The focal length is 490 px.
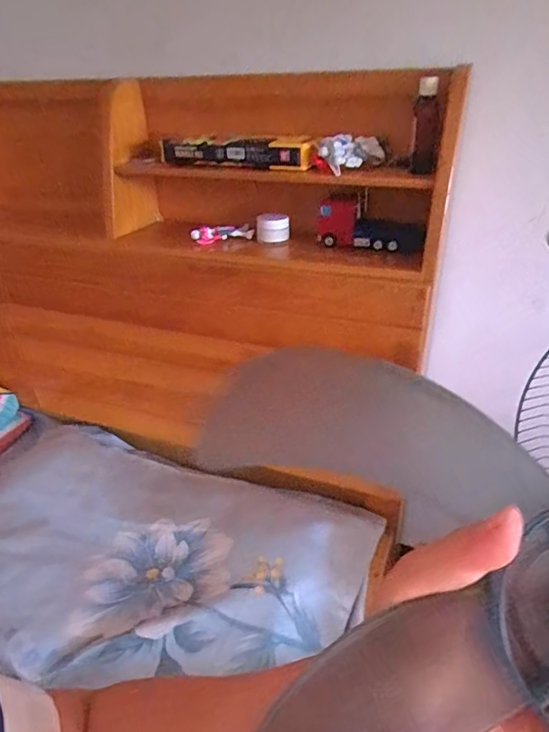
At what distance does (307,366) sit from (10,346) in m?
0.643

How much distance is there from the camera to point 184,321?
2.673 feet

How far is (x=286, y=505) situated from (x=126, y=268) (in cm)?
46.5

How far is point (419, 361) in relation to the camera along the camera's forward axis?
28.68 inches

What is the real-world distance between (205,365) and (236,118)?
0.419 meters

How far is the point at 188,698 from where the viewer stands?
0.280 meters

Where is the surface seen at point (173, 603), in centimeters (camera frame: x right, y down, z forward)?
(-13.4, 31.5, 64.9)

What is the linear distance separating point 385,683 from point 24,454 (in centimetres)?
94.4

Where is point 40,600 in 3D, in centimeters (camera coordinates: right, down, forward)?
(-31.2, 31.3, 65.4)

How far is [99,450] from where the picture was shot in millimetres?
928

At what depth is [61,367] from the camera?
3.223ft

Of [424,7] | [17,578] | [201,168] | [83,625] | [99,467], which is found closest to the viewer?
[83,625]

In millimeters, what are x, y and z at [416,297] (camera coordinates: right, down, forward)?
(188, -90, 651)

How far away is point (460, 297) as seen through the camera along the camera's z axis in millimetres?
840

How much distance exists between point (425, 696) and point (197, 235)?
28.38 inches

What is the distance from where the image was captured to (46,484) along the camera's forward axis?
0.850 m

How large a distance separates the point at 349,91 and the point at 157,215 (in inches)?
16.59

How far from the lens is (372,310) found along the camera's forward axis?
2.314ft

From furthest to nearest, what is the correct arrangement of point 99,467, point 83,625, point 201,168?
1. point 99,467
2. point 201,168
3. point 83,625

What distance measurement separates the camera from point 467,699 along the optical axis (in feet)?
0.655

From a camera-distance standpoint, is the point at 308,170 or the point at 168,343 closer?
the point at 308,170

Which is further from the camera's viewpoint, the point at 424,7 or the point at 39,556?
the point at 424,7
